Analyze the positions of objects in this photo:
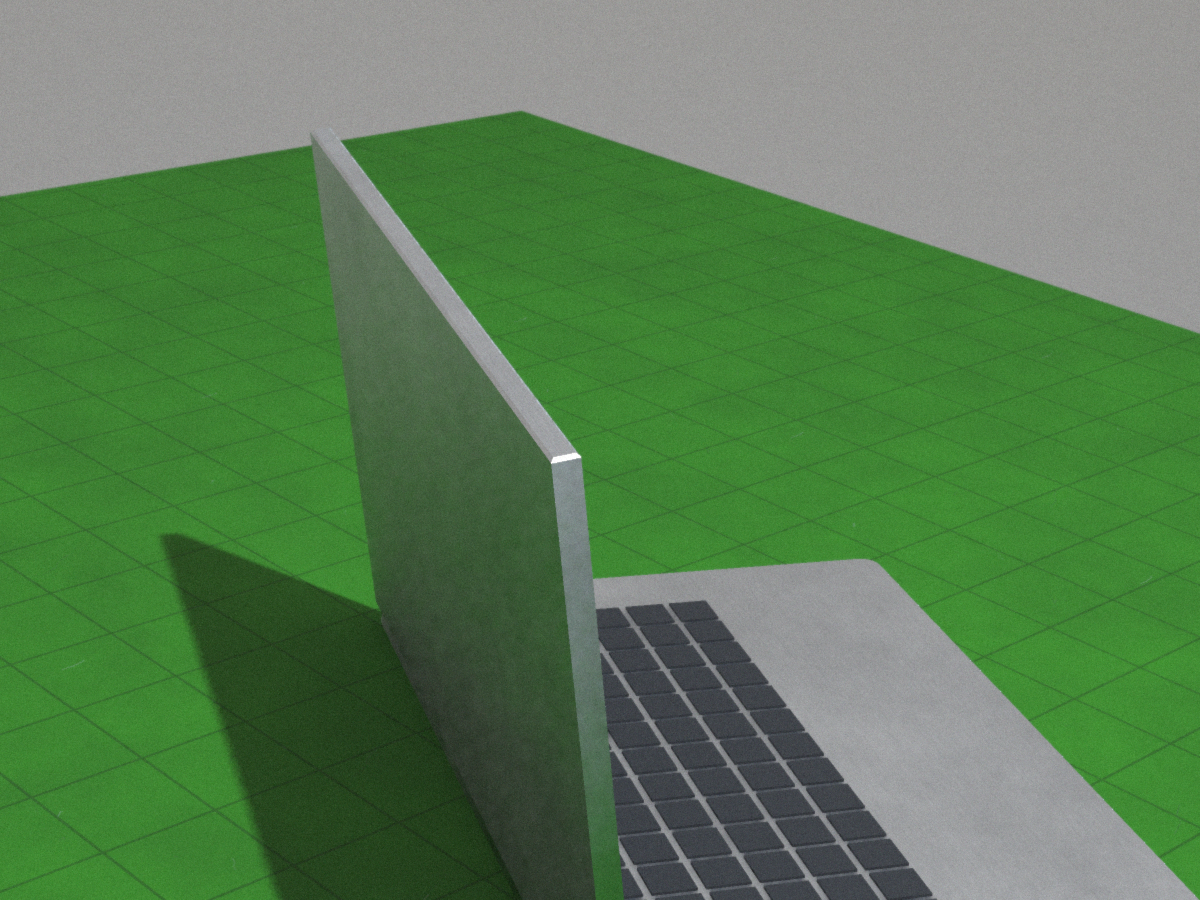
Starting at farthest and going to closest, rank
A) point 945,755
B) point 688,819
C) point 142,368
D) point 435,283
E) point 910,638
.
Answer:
point 142,368 → point 910,638 → point 945,755 → point 688,819 → point 435,283

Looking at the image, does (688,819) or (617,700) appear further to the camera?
(617,700)

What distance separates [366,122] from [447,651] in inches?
137.12

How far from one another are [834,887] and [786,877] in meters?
0.02

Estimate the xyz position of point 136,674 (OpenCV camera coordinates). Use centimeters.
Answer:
(-18.0, 8.7, 91.9)

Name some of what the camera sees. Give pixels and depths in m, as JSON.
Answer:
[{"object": "laptop", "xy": [704, 671], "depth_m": 0.923}]

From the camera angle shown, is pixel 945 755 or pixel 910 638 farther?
pixel 910 638

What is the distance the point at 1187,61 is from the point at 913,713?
4.50 metres

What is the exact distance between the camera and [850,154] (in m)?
4.23

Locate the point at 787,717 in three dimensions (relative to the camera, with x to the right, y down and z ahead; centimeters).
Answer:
(7.1, 10.1, 89.3)

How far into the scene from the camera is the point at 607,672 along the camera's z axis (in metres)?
0.92

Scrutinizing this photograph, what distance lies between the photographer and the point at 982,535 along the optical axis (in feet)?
3.60

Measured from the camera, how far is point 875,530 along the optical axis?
109.4cm

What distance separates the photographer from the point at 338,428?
1.17 metres

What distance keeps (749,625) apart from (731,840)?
0.552 ft

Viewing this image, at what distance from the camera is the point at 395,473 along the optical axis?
85.5cm

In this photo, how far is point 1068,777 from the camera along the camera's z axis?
2.840ft

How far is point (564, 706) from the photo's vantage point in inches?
25.49
